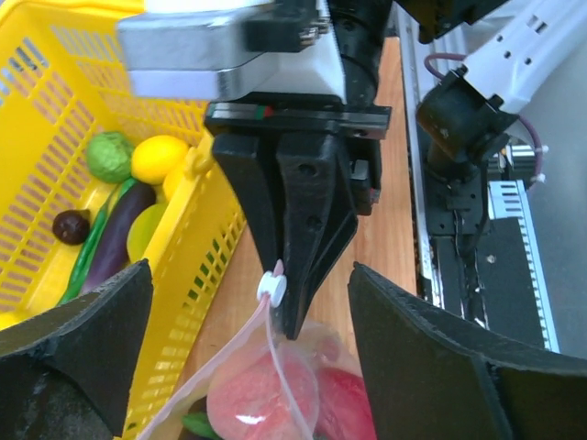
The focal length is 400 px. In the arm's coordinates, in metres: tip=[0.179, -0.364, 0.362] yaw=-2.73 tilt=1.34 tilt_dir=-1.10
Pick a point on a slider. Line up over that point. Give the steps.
Slider: at (272, 289)
Going straight down, the gripper lands at: (273, 300)
Gap right in the image: about 0.000 m
Gap up in the image: about 0.005 m
Image right, in the arm's axes = (cos(yaw), sin(yaw)) = (cos(-2.73), sin(-2.73)) = (-0.916, -0.400)
Image up, in the arm's axes = (-sin(yaw), cos(yaw)) = (0.400, -0.916)
Move = gap right * image right + gap up * image up = 0.000 * (-0.916, -0.400) + 0.005 * (0.400, -0.916) = (0.002, -0.005) m
Goal = tip + move = (0.179, -0.364) + (0.002, -0.005) = (0.181, -0.369) m
Length of the move = sqrt(0.002^2 + (-0.005)^2) = 0.005 m
Lined up already (within 0.02 m)? 0.005 < 0.02, so yes
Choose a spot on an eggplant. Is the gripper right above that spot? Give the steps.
Eggplant: at (119, 229)
Going straight down, the gripper lands at: (273, 300)
Gap right in the image: about -0.247 m
Gap up in the image: about 0.164 m
Image right, in the arm's axes = (cos(yaw), sin(yaw)) = (cos(-2.73), sin(-2.73)) = (-0.916, -0.400)
Image up, in the arm's axes = (-sin(yaw), cos(yaw)) = (0.400, -0.916)
Move = gap right * image right + gap up * image up = -0.247 * (-0.916, -0.400) + 0.164 * (0.400, -0.916) = (0.292, -0.051) m
Goal = tip + move = (0.179, -0.364) + (0.292, -0.051) = (0.471, -0.415) m
Length of the move = sqrt(0.292^2 + (-0.051)^2) = 0.296 m
Lined up (within 0.02 m)? 0.296 >= 0.02, so no
